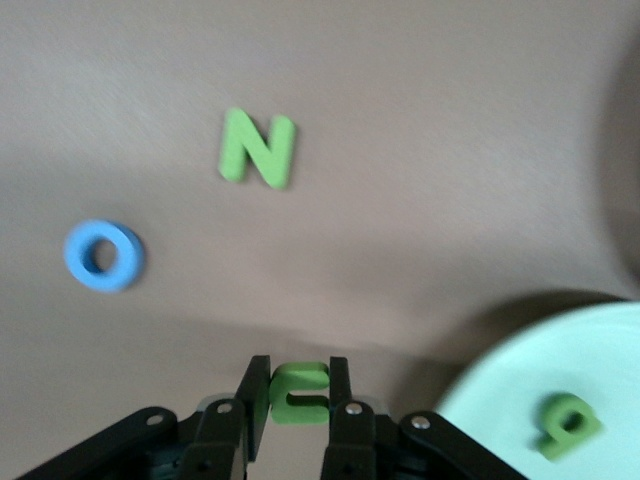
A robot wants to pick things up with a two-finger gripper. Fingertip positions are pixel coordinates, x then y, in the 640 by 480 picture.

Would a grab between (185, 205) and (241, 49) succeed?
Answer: No

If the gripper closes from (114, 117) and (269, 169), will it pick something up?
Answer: No

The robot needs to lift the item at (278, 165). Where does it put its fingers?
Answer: [[203, 140], [314, 161]]

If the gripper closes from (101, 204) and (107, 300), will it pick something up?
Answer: Yes

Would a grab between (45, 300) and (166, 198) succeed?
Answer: Yes

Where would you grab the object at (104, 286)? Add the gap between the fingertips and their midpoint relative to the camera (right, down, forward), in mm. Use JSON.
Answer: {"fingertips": [[90, 199], [129, 307]], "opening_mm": 54, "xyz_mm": [-102, 5, 184]}

